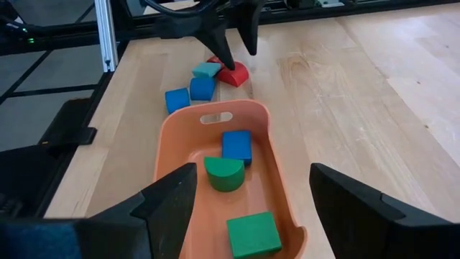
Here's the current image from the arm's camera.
The side of the gripper that the light blue block at (206, 69) is on is the left.
From the end effector fingertips to the green half-round block at (224, 168) it is 0.115 meters.
To be level with the red block at (235, 78), the gripper must still advance 0.242 meters.
The gripper's vertical error to the red block at (235, 78), expressed in its own frame, is 0.008 meters up.
